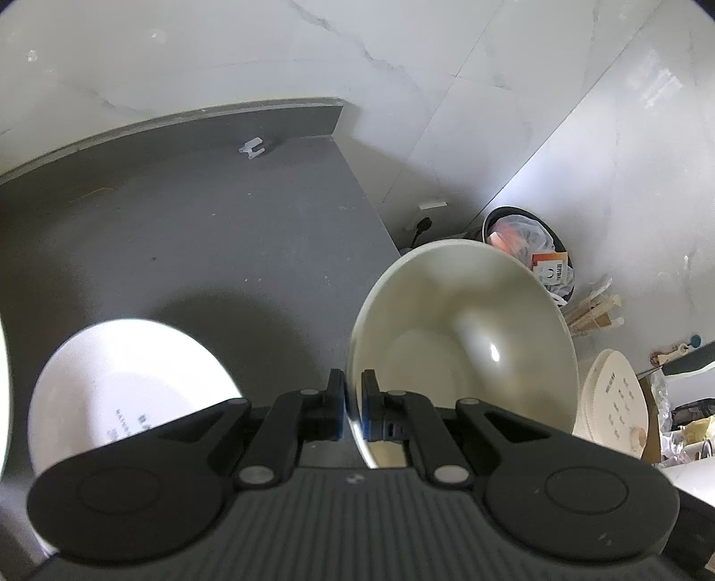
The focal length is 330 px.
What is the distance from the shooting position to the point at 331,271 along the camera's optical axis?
293mm

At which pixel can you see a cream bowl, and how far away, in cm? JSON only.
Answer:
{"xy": [469, 321], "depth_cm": 20.8}

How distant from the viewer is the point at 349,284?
29.3 centimetres

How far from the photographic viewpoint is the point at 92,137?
220 millimetres

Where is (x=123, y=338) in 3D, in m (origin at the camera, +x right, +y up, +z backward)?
(-0.160, -0.029, -0.191)

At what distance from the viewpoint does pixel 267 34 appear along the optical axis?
224 mm

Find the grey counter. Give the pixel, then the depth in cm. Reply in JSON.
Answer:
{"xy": [201, 232], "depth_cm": 27.0}

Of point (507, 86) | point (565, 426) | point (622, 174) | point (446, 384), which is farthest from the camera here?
point (622, 174)

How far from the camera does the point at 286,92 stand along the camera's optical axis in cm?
29.9

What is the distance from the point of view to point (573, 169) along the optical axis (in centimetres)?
57.8

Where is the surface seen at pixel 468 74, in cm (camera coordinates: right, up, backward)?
(15.8, 30.5, -36.1)

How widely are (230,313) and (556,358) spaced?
9.29 inches

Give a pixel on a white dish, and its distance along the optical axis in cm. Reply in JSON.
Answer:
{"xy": [125, 380], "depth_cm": 19.4}

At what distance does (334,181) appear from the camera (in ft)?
1.115

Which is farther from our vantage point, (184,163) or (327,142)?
(327,142)

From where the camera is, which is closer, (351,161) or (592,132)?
(351,161)

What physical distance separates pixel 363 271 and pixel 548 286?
445 millimetres

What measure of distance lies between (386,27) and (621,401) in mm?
571

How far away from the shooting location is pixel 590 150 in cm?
52.4

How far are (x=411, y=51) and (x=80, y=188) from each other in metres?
0.390
